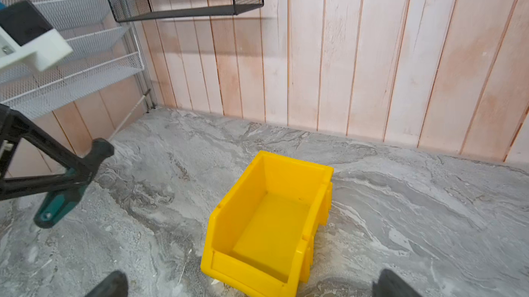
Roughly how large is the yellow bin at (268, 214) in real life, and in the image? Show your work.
Physical size ≈ 18.4 cm
Opposite edges: (244, 293), (288, 157)
Size in pixels = √((288 - 244)² + (293 - 157)²) = 143 px
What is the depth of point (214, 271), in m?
0.306
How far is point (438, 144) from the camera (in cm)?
51.3
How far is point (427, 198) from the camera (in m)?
0.397
